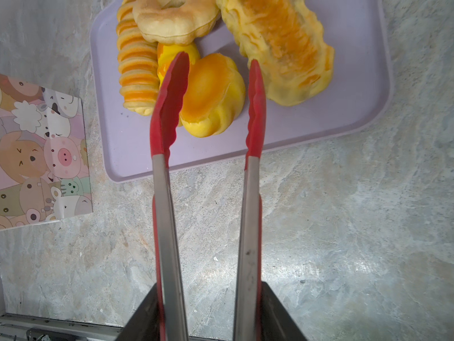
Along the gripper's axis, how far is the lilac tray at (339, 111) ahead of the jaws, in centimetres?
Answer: 13.4 centimetres
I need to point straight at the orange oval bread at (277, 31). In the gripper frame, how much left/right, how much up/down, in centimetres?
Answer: right by 6.3 centimetres; up by 12.5 centimetres
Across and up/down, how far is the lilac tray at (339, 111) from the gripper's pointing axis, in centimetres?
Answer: right by 13.0 centimetres; up by 6.3 centimetres
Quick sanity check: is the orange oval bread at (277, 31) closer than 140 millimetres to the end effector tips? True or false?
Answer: false
